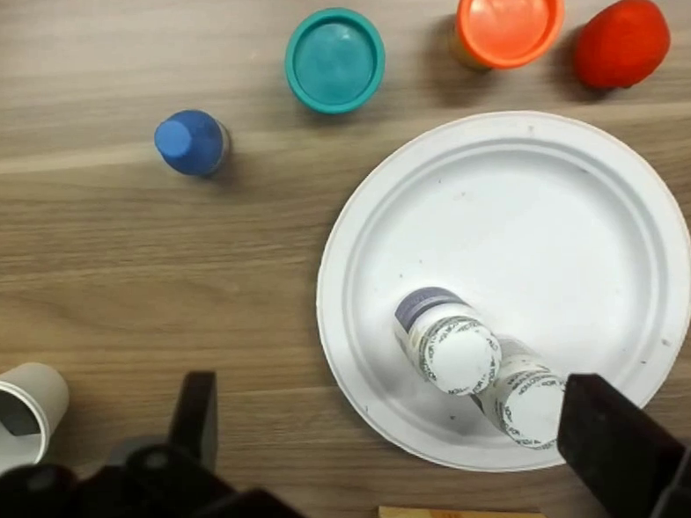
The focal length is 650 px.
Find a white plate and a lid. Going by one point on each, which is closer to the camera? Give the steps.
White plate: at (515, 211), depth ~ 39.3 cm
Lid: at (334, 50), depth ~ 33.2 cm
Comparison: 33.2 < 39.3
Answer: lid
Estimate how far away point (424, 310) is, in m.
0.352
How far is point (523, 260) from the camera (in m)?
0.400
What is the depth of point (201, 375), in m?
0.149
